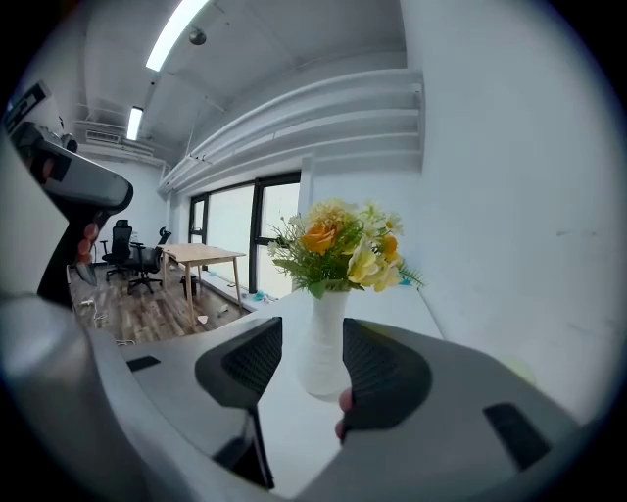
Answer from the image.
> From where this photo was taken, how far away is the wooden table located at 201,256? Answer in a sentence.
Relative to the camera, the wooden table located at 201,256 sits at a depth of 4.0 ft.
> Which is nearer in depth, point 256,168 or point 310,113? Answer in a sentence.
Measured from the camera, the closer of point 256,168 and point 310,113 is point 310,113.
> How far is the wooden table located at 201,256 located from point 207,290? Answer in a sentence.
A straight line from the wooden table located at 201,256 to point 207,290 would be 3.5 ft long.
